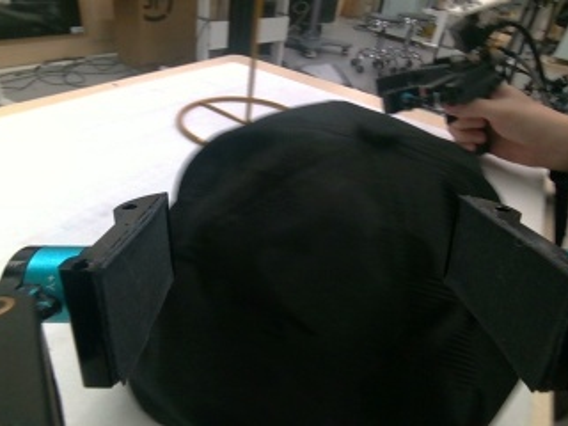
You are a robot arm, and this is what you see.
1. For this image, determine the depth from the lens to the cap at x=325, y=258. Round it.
13 centimetres
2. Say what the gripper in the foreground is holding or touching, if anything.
A black fabric item, possibly a hat.
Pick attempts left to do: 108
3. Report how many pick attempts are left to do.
There are 108 pick attempts left to do.
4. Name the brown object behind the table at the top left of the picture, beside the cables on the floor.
A cardboard box.
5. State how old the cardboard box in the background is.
The photo can't show how old the box is.
